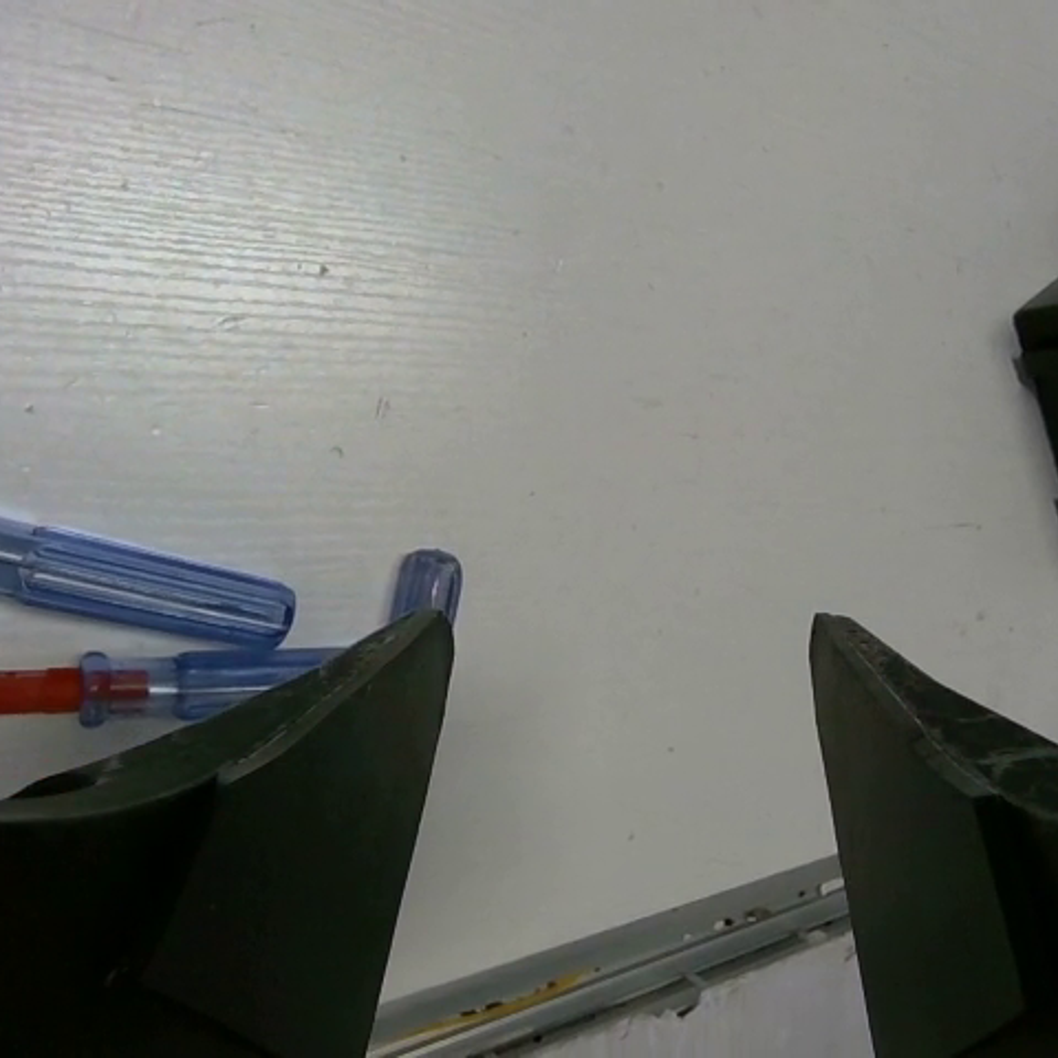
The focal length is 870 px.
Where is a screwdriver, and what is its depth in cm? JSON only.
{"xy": [45, 567], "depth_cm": 22.0}
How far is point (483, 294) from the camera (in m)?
0.29
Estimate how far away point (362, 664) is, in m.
0.12
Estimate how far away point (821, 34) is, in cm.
36.8
